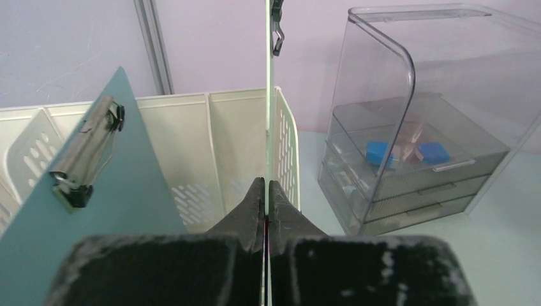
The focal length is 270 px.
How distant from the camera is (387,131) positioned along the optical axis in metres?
0.33

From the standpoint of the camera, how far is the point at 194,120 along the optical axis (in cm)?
31.7

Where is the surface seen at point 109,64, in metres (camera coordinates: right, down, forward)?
(-0.301, -0.167, 0.504)

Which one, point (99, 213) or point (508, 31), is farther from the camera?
point (508, 31)

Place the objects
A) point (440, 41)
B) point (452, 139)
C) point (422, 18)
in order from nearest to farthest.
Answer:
point (440, 41) → point (422, 18) → point (452, 139)

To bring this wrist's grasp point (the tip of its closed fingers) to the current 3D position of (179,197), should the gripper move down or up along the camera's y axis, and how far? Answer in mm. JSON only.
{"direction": "down", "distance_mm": 45}

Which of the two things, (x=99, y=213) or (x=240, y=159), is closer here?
(x=99, y=213)

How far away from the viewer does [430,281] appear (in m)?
0.03

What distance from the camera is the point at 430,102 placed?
34.4 cm

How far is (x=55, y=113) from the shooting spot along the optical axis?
10.74 inches

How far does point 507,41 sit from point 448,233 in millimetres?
317

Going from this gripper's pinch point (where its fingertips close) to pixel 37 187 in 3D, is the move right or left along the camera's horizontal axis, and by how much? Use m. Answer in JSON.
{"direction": "left", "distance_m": 0.116}

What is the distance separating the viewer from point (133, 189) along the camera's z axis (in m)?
0.25

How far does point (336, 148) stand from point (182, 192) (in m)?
0.26

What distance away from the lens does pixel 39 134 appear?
0.26 meters

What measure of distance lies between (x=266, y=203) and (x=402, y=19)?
0.37m

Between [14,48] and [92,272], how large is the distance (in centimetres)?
45.9

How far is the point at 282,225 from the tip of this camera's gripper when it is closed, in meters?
0.06

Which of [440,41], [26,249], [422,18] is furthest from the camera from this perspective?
[422,18]

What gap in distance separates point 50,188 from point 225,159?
0.23 m

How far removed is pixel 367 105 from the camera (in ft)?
1.22

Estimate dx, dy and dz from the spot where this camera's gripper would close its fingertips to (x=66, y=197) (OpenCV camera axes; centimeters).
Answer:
(-11.3, 0.6, 0.2)

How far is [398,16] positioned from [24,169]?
0.46 metres

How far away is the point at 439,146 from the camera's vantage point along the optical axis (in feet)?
1.39

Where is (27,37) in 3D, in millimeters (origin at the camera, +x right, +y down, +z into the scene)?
(-320, -153, 356)

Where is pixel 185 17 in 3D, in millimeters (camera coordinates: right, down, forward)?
(-182, -289, 576)
